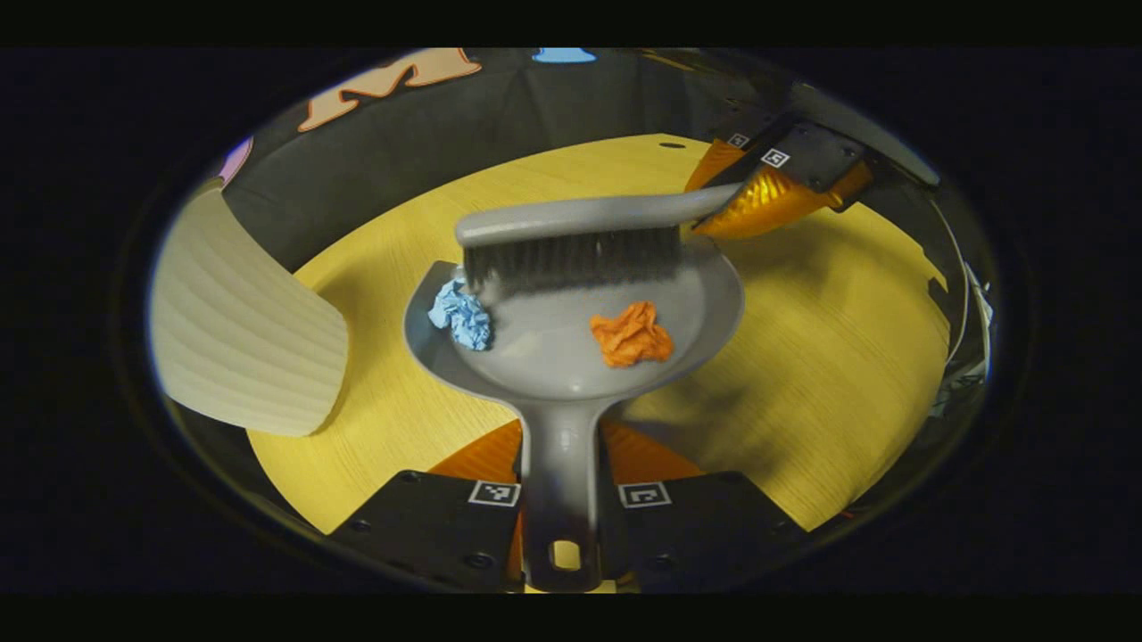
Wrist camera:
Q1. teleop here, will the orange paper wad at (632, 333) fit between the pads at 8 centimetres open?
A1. Yes.

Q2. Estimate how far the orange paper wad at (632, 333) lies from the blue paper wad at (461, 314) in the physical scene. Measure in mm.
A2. 113 millimetres.

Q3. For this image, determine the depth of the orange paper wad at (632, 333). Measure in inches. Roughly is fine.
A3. 7 inches.

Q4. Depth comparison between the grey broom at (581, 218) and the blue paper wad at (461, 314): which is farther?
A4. The blue paper wad.

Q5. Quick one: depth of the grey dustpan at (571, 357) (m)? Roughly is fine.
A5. 0.17 metres.

